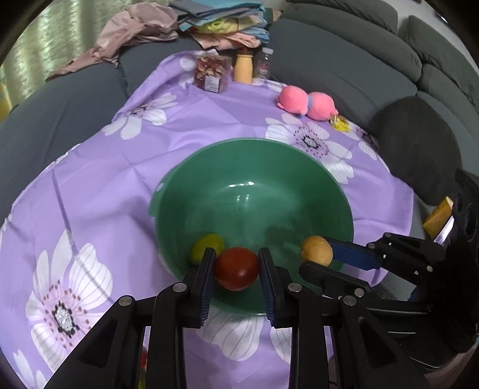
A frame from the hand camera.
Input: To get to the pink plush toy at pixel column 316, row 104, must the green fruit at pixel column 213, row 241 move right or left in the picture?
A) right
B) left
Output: A) right
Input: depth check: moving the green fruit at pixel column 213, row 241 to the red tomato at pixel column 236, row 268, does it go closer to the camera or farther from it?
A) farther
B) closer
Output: B) closer
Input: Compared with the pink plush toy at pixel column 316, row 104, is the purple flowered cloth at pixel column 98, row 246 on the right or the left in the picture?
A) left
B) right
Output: A) left
